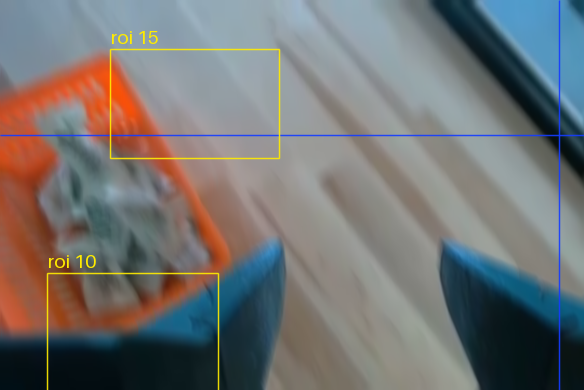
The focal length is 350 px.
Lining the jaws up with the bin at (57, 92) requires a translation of 179 mm left and 40 mm up.
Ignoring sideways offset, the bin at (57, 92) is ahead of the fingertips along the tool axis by 124 mm.
